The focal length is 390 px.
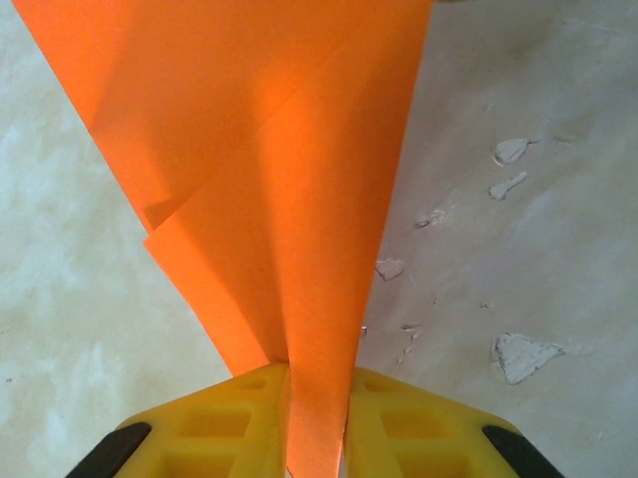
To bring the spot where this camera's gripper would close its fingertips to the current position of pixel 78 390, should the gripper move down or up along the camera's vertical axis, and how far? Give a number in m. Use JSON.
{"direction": "down", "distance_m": 0.019}

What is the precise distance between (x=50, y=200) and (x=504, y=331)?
0.526 feet

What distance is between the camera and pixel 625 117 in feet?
0.34

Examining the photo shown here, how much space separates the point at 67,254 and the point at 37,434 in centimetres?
6.7

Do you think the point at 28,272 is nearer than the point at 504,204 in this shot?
No

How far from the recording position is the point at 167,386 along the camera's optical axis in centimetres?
13.0

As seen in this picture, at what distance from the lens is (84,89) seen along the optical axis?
0.14 m

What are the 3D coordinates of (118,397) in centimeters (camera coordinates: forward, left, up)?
(13.4, 6.7, -5.4)

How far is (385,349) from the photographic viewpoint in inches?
4.53

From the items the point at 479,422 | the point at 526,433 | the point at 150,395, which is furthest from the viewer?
the point at 150,395

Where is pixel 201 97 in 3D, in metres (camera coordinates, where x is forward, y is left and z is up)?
(0.120, 0.034, 0.045)

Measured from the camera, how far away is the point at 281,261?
0.323 ft

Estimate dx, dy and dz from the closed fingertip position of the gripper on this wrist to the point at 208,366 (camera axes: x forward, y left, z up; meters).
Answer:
(0.033, 0.034, -0.006)

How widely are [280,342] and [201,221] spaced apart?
0.131 ft

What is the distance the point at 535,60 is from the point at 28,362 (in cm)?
19.7

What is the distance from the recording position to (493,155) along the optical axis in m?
0.11

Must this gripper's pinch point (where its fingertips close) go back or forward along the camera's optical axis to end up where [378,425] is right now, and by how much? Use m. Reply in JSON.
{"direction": "back", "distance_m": 0.029}

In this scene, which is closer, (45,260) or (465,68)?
(465,68)

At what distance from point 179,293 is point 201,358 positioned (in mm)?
23

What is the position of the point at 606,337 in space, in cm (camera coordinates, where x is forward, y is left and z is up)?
(10.2, -7.8, -2.5)

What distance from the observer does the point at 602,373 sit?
0.10m

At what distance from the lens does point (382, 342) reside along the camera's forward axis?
115mm

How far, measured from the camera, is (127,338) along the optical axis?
0.442 feet

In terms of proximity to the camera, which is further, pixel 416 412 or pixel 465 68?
pixel 465 68

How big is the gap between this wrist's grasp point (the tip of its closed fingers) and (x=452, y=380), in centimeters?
4.2

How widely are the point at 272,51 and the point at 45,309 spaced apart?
0.400ft

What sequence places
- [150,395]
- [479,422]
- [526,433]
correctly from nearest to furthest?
[479,422] < [526,433] < [150,395]
